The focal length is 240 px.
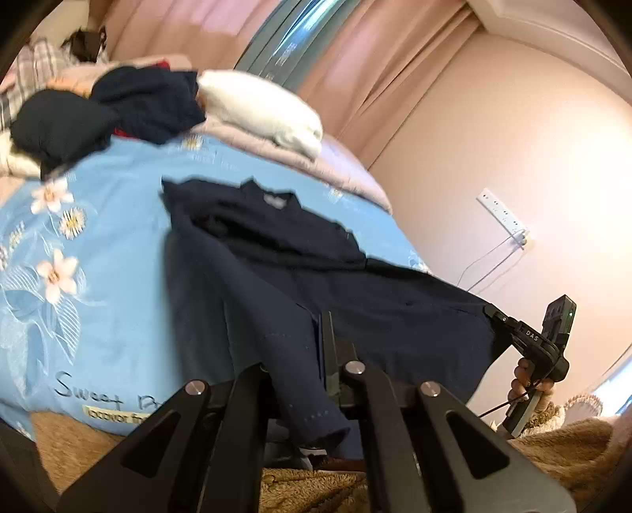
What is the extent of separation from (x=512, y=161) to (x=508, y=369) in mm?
1158

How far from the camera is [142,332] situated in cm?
23.5

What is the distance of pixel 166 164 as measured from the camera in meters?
0.50

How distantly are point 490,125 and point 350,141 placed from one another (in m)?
1.06

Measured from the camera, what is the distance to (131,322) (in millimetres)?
234

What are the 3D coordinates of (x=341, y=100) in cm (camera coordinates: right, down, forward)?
(18.1, -110.9, 143.7)

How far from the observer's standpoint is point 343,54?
1158mm

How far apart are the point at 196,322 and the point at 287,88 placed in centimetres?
154.8

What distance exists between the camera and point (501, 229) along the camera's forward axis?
104.6 centimetres

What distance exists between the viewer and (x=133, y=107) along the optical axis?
43.1 cm

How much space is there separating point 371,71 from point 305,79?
18.94 inches

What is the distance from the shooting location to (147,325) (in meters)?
0.25

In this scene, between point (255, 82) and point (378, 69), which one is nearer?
point (255, 82)

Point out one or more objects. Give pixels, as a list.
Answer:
- blue floral bedspread (99, 276)
- large navy shirt (277, 245)

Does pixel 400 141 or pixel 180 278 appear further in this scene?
pixel 400 141

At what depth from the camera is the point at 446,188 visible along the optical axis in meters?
1.35

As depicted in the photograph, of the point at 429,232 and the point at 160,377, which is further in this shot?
the point at 429,232

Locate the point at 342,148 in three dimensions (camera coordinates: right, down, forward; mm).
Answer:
(168, -694, 1419)
